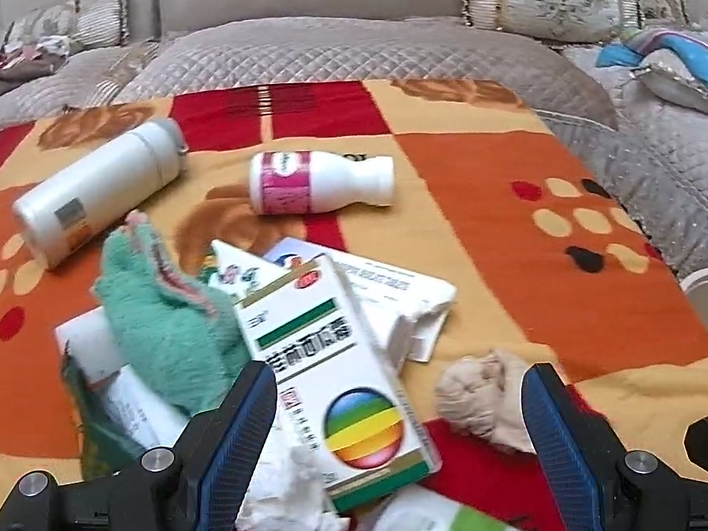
If the robot grabbed at the view's centre and missed the green cloth at 175,330, on which side of the green cloth at 175,330 did that attempt land, right or left?

right

To centre the green cloth at 175,330 in a zoomed-in view, which direction should the view window pan, left or right?

left

